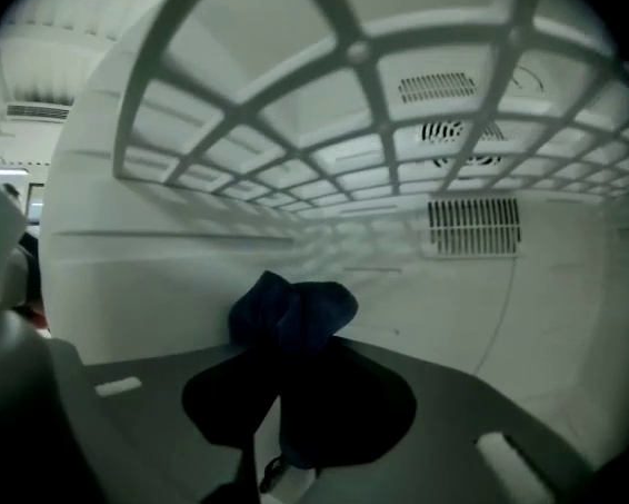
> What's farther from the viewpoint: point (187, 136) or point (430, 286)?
Point (430, 286).
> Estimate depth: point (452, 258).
12.6 cm.
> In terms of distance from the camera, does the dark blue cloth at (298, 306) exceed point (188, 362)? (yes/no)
Yes.
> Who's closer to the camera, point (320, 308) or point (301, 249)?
Point (320, 308).
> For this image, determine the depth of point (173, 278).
7.5 cm.
